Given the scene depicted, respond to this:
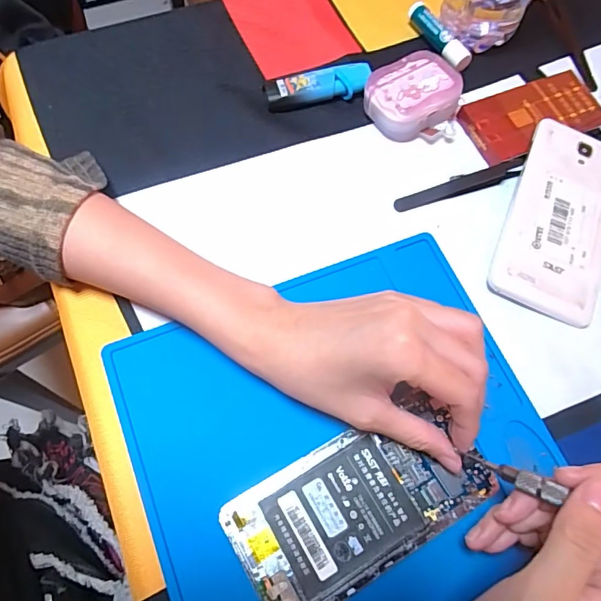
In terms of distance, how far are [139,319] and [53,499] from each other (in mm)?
184

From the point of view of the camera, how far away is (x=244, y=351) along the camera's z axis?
0.251 m

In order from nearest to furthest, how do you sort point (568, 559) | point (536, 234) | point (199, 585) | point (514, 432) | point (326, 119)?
point (568, 559) < point (199, 585) < point (514, 432) < point (536, 234) < point (326, 119)

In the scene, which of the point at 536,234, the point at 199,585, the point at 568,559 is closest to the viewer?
the point at 568,559

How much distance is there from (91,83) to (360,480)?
355mm

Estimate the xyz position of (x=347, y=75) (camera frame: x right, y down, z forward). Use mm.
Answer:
(35, -170, 369)

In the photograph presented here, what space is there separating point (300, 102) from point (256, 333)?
206 mm

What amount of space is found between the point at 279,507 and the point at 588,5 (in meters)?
0.494

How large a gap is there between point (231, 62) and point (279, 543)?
34.7cm

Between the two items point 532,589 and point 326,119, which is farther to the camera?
point 326,119

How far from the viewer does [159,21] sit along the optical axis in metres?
0.404

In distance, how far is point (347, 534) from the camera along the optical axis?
0.803 feet

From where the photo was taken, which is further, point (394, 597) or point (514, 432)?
point (514, 432)

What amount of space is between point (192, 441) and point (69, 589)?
6.10 inches

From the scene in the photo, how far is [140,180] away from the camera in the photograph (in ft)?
1.091

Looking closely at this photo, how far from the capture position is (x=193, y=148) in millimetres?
348

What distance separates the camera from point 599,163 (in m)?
0.345

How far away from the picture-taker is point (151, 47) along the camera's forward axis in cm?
39.2

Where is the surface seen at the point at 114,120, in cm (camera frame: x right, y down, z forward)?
(-14.1, -13.5, 36.1)

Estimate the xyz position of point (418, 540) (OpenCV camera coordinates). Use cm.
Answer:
(6.3, 12.7, 24.4)

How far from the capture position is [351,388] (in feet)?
0.759

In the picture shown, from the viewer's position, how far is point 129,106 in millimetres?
368

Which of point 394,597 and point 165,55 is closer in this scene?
point 394,597
